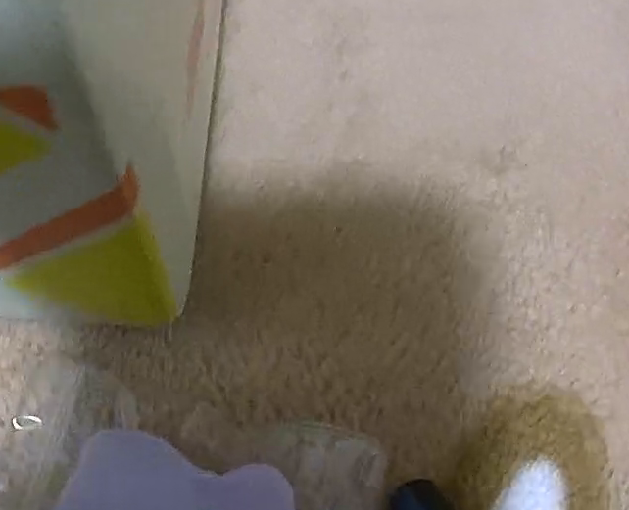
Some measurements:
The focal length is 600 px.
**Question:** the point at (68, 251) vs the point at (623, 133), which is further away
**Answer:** the point at (623, 133)

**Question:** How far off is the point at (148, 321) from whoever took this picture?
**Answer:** 4.5 in

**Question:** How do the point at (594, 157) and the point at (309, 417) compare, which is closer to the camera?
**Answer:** the point at (309, 417)

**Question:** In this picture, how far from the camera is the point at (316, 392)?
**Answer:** 4.6 in

